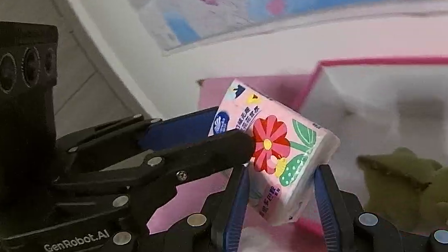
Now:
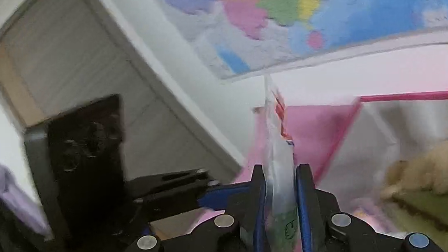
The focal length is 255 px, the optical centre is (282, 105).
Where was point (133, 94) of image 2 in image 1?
[70, 67]
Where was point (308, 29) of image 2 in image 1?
out of view
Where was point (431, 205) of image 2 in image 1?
[402, 165]
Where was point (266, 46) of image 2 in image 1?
[221, 11]
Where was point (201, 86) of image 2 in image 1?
[142, 59]
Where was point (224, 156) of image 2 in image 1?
hidden
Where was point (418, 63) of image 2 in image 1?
[382, 33]
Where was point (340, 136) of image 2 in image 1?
[302, 98]
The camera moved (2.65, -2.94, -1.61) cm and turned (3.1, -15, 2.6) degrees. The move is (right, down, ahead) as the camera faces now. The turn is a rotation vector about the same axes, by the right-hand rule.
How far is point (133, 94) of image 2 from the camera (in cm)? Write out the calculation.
Match in image 1: (70, 67)
Lens distortion: too large to triangulate
Depth by eye ~ 121.2 cm
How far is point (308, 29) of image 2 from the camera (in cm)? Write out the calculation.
Match in image 1: out of view, so can't triangulate
Depth by eye ~ 33.3 cm
